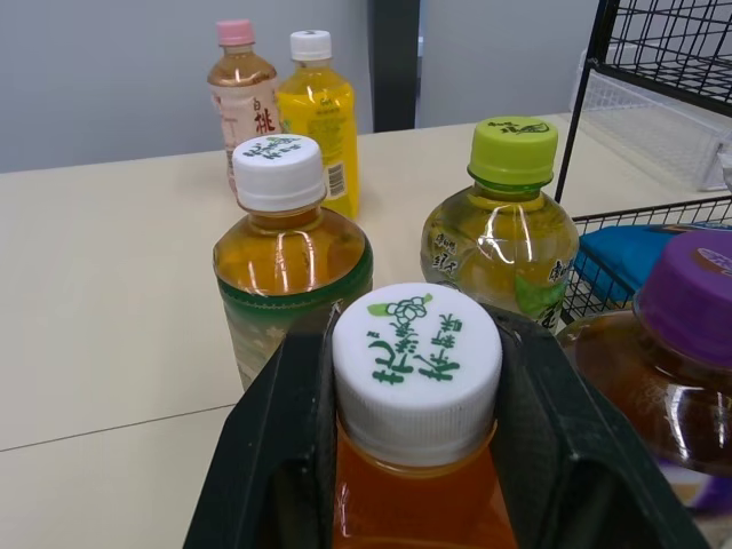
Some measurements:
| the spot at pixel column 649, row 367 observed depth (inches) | 4 |
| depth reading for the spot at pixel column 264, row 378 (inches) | 3 |
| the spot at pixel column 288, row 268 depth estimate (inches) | 6 |
